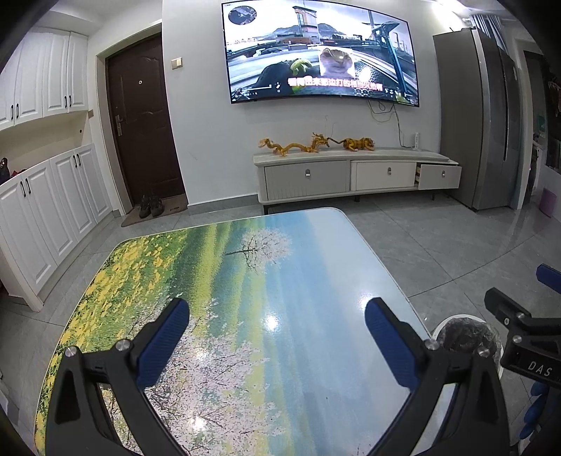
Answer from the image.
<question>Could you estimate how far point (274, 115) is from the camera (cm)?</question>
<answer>Approx. 136 cm</answer>
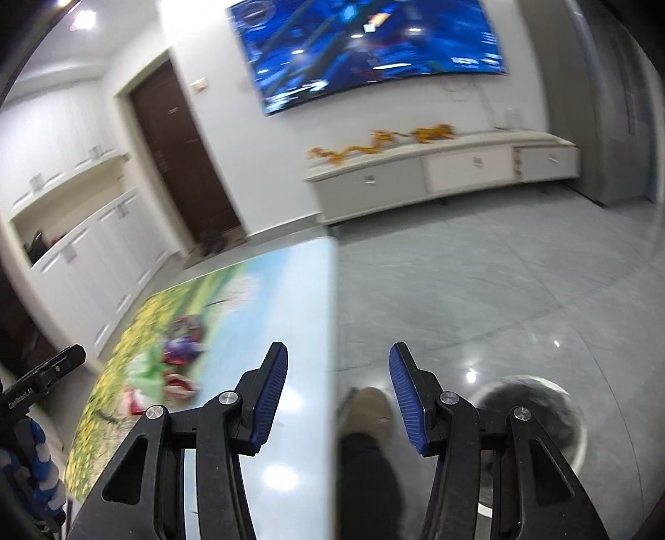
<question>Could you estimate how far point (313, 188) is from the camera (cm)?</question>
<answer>Approx. 127 cm</answer>
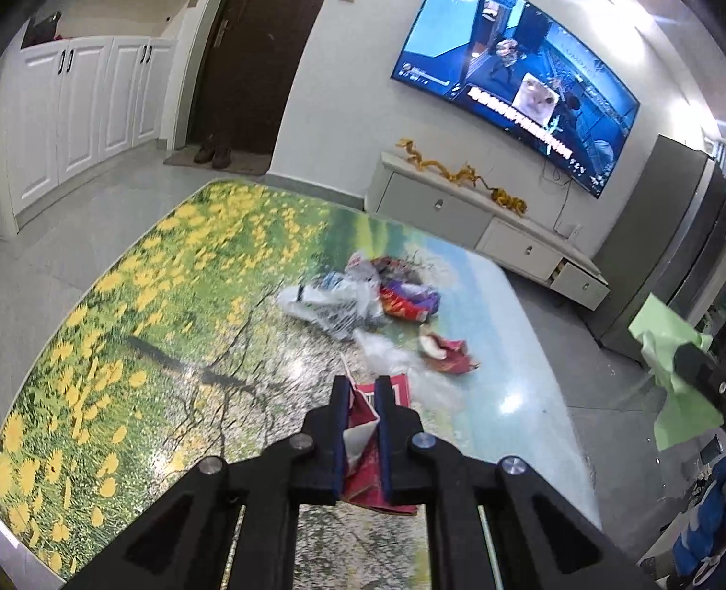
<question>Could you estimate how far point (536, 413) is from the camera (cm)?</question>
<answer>Approx. 28 cm</answer>
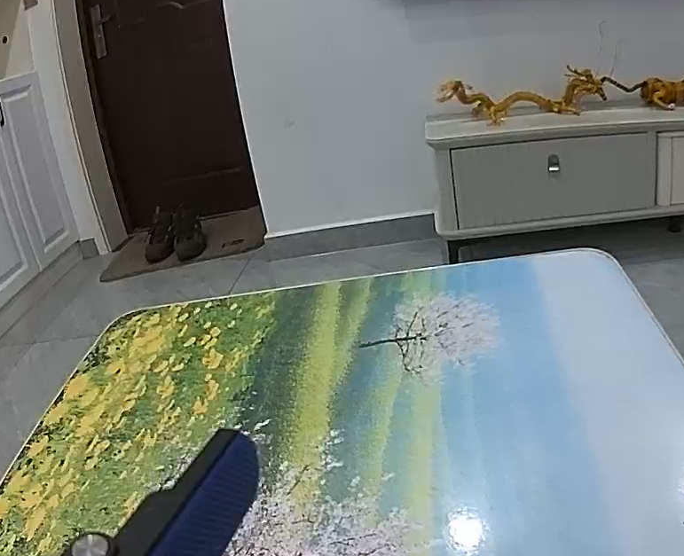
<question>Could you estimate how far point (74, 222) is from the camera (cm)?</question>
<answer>Approx. 245 cm</answer>
